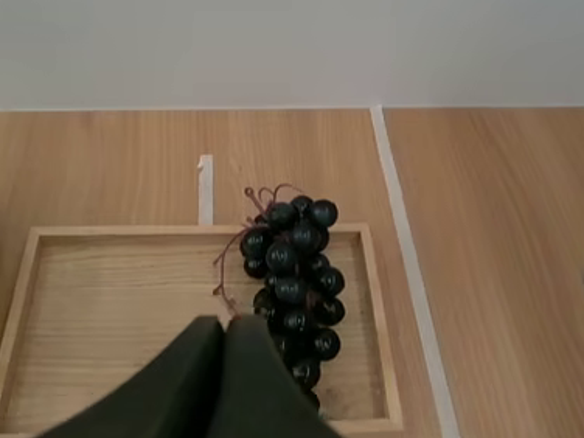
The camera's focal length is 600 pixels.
Let me know the depth of the spot at pixel [563, 264]. Use metres. Digits only.
0.493

Please verify whether the lens is less than 0.3 m from the spot at pixel [151, 70]. (Y/N)
N

Estimate the true distance between the spot at pixel [581, 277] and the spot at pixel [563, 264]. Use metres. Digits only.
0.017

distance camera the spot at pixel [398, 390]
Use metres. Digits only.
0.426

